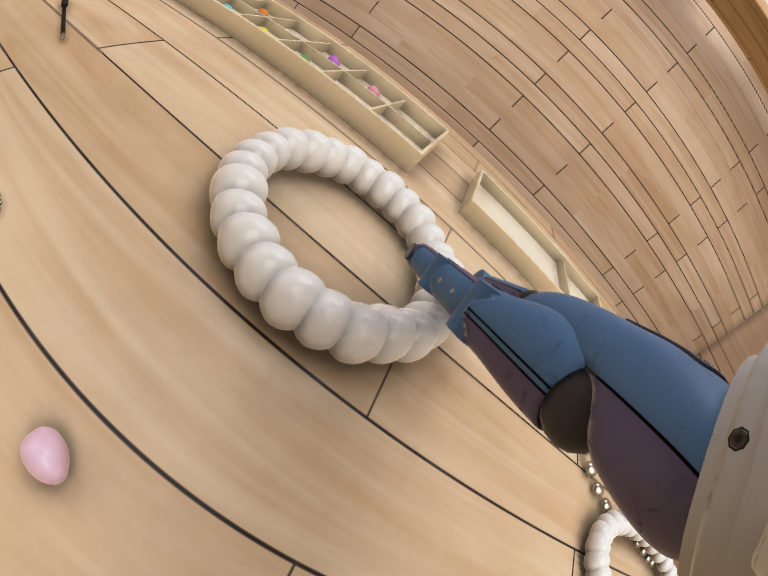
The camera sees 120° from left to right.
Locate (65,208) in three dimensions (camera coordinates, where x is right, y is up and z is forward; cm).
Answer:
(-17.5, 4.4, 14.3)

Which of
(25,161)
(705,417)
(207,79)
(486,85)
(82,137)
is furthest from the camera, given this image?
(486,85)

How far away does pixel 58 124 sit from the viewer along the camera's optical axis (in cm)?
16.0

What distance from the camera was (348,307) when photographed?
18.9 cm

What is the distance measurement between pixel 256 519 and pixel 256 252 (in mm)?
127

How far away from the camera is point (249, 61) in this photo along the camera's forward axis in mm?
367

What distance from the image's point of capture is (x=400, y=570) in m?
0.148

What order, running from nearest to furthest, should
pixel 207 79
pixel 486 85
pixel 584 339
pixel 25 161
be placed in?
pixel 584 339
pixel 25 161
pixel 207 79
pixel 486 85

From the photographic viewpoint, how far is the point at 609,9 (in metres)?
0.667

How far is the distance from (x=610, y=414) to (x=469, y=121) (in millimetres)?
1095

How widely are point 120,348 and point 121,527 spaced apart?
78 millimetres

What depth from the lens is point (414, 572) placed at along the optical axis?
0.494 ft

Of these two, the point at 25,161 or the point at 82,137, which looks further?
the point at 82,137

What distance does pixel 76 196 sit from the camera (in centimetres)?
15.1

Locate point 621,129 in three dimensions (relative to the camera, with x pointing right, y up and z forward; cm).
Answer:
(69.7, 46.5, 84.4)

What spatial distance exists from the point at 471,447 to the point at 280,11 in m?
0.720

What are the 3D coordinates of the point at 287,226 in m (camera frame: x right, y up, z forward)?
(-0.067, 0.043, 0.246)

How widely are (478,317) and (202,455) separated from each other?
126 mm

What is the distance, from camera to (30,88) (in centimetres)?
15.2

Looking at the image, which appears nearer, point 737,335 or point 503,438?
point 503,438

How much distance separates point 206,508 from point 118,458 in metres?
0.041

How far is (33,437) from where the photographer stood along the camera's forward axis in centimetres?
7.7

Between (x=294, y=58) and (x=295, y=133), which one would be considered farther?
(x=294, y=58)
